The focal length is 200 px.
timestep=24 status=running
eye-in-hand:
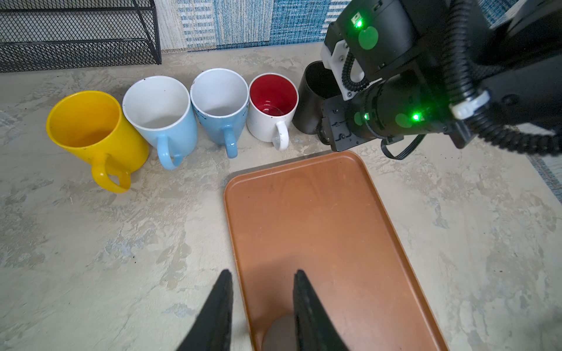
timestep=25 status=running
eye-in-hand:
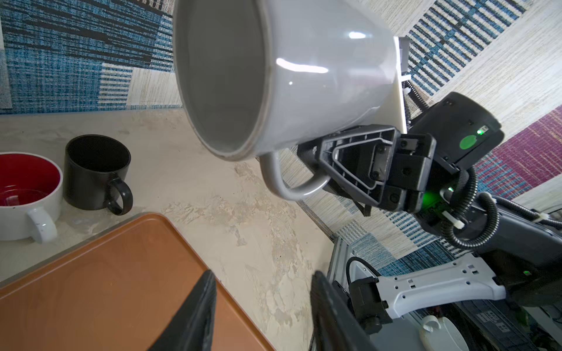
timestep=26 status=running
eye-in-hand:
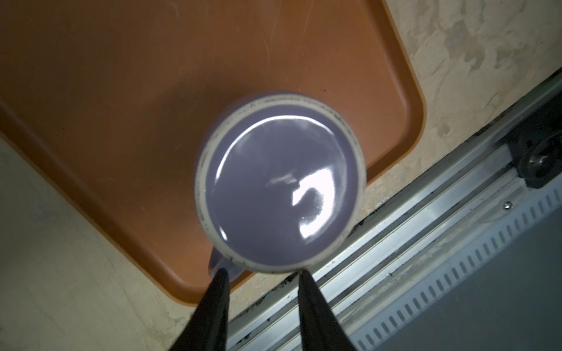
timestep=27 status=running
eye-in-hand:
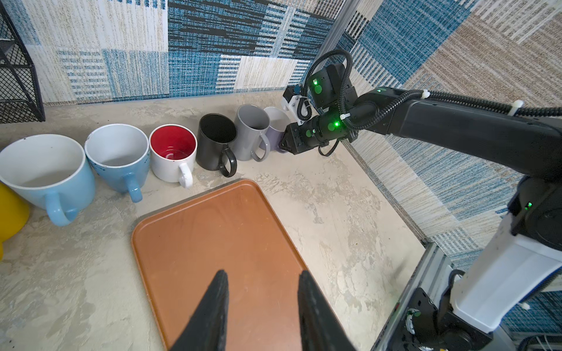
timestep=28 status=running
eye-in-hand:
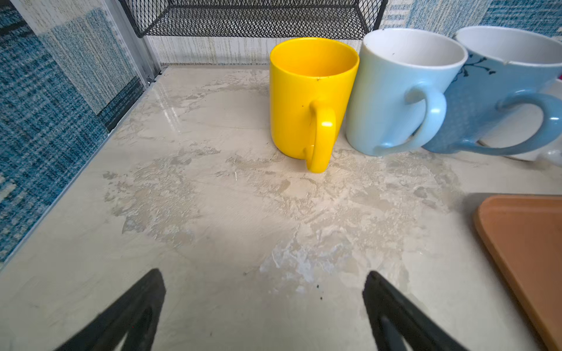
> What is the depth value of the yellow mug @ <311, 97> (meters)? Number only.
0.162
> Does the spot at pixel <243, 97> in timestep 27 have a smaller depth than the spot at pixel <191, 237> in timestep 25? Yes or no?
no
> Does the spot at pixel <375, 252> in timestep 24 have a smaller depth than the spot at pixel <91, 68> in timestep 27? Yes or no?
yes
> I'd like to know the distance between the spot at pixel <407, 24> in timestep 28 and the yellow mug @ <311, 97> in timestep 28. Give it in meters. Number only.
0.355
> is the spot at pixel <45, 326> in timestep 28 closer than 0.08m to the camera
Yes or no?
no
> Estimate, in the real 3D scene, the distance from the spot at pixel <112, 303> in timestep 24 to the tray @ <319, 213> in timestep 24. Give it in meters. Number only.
0.320
